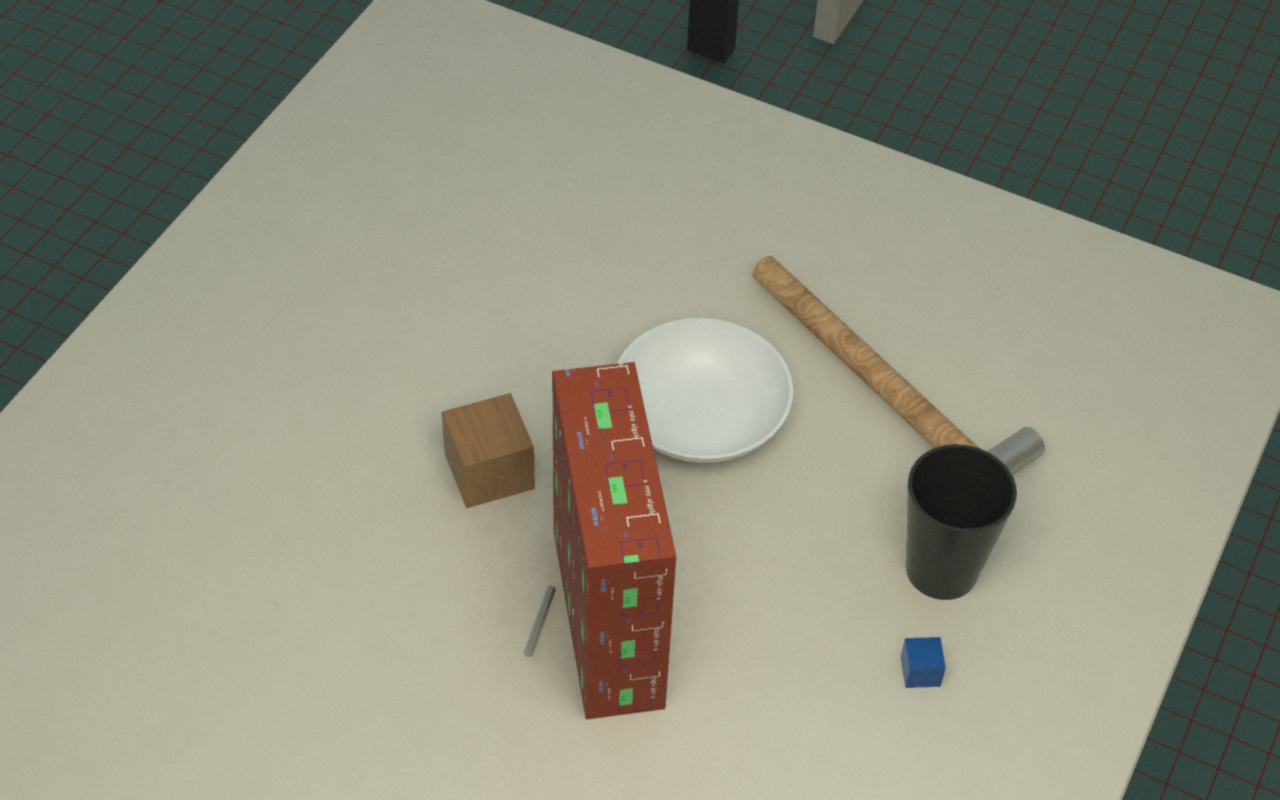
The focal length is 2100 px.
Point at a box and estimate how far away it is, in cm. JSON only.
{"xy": [612, 539], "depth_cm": 140.3}
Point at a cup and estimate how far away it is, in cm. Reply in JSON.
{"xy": [958, 502], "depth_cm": 161.9}
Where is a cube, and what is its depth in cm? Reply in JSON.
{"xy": [488, 450], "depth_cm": 162.8}
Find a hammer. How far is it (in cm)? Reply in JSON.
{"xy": [882, 372], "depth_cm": 172.9}
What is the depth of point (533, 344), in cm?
177.1
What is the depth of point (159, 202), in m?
2.993
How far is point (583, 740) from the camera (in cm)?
153.6
